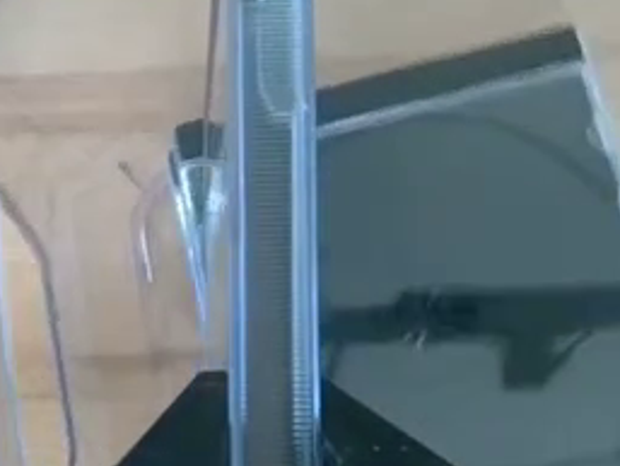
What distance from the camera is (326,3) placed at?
0.944 ft

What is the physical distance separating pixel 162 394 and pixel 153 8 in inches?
5.53

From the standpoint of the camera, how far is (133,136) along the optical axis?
0.894ft

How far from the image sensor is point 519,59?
0.277 m

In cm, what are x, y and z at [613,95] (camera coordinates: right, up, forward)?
(9.5, 4.3, 27.5)

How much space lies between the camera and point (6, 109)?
11.01 inches

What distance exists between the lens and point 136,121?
10.79 inches

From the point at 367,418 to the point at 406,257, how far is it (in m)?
0.166

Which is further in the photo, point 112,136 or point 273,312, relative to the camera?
point 112,136

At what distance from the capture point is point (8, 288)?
10.21 inches

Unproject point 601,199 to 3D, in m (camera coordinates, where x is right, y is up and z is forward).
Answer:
(0.087, 0.009, 0.259)

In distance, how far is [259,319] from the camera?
88 millimetres

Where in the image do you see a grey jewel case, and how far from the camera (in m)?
[266, 146], 0.093 m

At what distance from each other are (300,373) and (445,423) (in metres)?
0.160

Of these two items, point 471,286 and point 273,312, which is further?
point 471,286

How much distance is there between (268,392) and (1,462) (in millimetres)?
193

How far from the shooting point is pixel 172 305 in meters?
0.253

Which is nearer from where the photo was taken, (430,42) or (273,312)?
(273,312)
